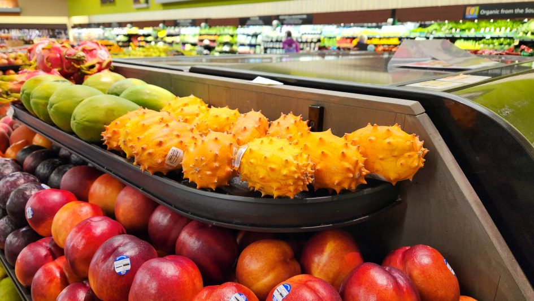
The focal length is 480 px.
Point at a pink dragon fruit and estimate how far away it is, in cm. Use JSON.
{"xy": [56, 58], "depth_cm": 127.3}
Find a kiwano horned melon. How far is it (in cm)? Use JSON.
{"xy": [389, 151], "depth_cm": 61.8}
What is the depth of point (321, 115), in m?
0.74
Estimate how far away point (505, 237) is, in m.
0.63
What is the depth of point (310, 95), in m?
0.75
